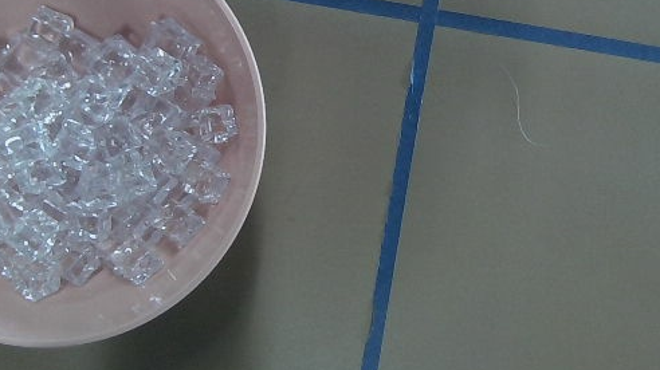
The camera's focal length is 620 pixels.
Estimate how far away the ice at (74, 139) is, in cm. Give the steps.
True size ≈ 14.9 cm
Edges: (55, 10), (95, 271)
Size in pixels = √((95 − 55)² + (271 − 10)²) = 264 px
Distance = focal length × true size / size in pixels = 620 × 14.9 / 264 = 35.0 cm
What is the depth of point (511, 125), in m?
0.387
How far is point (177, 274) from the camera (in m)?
0.318
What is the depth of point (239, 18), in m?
0.385
